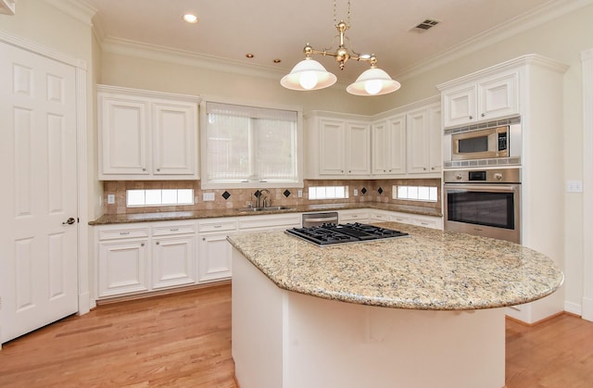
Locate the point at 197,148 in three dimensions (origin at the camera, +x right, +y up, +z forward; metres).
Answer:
(-1.25, 0.58, 3.74)

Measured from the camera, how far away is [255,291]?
1531mm

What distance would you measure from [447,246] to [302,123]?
337 cm

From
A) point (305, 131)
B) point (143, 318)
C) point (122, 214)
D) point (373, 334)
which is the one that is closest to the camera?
point (373, 334)

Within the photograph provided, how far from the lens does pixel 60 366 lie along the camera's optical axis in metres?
2.06

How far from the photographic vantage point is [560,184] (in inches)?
111

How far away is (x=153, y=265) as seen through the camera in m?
3.23

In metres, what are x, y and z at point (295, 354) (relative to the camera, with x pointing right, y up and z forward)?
(-0.01, -0.66, 1.21)

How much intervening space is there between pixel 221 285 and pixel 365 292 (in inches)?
118

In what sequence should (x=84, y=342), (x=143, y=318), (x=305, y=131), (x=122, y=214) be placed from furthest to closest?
(x=305, y=131), (x=122, y=214), (x=143, y=318), (x=84, y=342)

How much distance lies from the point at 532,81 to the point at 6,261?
460 centimetres

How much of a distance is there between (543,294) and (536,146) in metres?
2.26

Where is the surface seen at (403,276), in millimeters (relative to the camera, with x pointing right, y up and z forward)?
(401, -309, 1105)

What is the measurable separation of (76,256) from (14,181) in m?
0.85

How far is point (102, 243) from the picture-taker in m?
3.00

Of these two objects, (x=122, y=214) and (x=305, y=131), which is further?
(x=305, y=131)

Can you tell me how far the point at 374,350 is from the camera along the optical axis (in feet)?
4.41

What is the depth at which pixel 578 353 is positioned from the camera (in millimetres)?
2180

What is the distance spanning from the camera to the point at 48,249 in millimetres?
2604

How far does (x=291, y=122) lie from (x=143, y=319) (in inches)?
126

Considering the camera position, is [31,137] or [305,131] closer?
[31,137]

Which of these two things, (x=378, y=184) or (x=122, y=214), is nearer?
(x=122, y=214)

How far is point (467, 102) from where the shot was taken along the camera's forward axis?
304 cm
